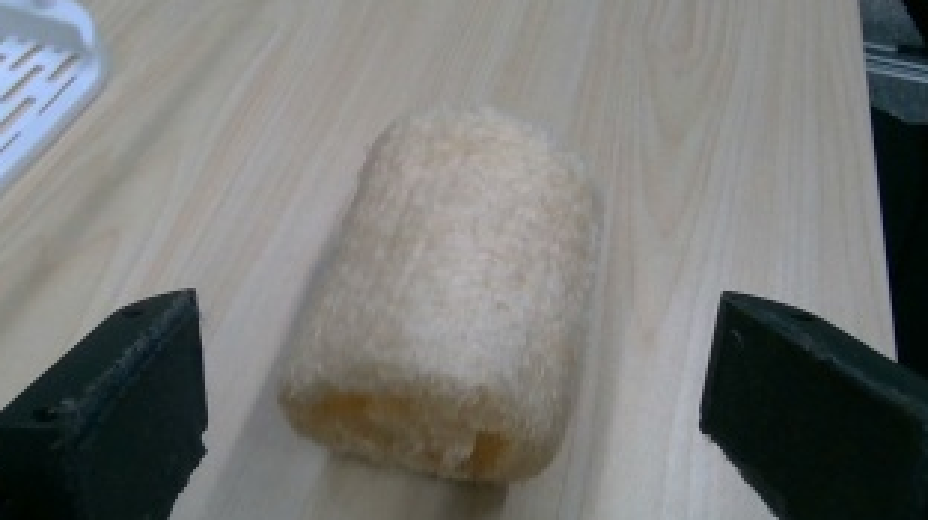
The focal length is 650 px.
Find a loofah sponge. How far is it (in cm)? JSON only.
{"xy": [435, 340], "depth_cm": 11.6}
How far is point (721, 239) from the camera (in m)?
0.206
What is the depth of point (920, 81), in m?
1.134
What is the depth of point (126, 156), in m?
0.225
